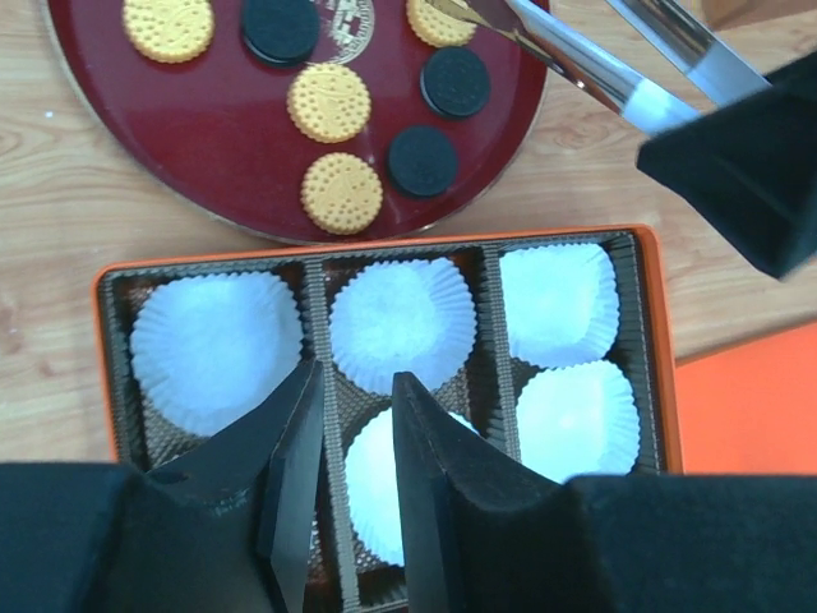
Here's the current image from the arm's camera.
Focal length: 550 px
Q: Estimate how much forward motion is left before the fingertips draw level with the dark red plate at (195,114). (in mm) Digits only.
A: 207
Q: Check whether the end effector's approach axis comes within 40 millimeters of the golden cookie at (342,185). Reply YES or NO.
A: NO
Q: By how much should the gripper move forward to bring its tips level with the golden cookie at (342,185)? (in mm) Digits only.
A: 185
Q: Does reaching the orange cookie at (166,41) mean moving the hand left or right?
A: left
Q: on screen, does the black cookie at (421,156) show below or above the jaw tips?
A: above
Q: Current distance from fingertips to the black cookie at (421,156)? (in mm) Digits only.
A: 225
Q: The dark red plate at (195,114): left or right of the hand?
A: left
